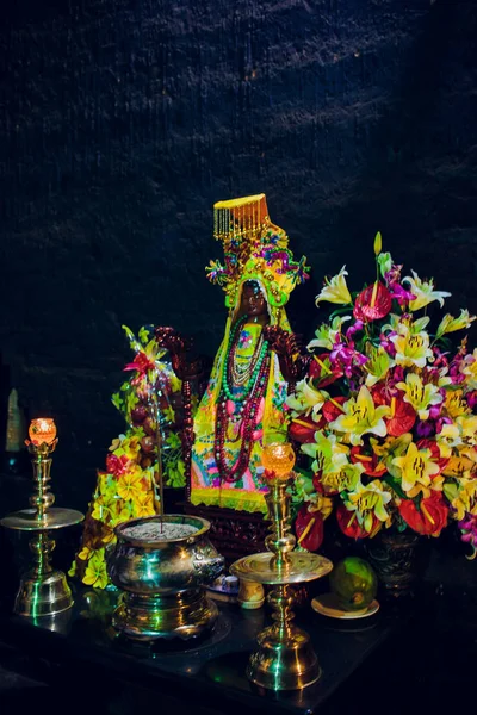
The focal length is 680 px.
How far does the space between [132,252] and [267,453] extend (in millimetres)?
1514

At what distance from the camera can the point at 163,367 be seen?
230cm

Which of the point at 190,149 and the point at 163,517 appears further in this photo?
the point at 190,149

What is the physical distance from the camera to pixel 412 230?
2137mm

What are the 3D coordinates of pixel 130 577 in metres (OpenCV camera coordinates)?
(-0.27, 0.54, 1.67)

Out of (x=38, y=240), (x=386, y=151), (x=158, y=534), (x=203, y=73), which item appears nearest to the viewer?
(x=158, y=534)

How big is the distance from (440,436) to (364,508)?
0.84ft

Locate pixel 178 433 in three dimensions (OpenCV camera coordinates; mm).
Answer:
(-202, 254, 2270)

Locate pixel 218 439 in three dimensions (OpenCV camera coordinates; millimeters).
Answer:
(-61, 252, 2092)

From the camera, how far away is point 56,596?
1942 millimetres

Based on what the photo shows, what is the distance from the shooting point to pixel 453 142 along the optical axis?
2068 millimetres

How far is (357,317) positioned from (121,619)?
1.02 meters

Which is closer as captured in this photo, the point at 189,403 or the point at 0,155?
the point at 189,403

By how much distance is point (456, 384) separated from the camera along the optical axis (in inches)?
69.8

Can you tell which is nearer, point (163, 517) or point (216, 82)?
point (163, 517)

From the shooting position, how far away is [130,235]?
9.18ft

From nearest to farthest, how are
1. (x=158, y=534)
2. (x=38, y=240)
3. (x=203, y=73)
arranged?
(x=158, y=534), (x=203, y=73), (x=38, y=240)

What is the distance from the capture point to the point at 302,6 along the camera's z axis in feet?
7.75

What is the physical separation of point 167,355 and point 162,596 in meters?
1.05

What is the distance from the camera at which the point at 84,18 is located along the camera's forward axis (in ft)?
9.70

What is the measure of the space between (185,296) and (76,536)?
114 cm

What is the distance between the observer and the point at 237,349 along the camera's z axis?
7.02 ft

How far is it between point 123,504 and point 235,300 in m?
0.75
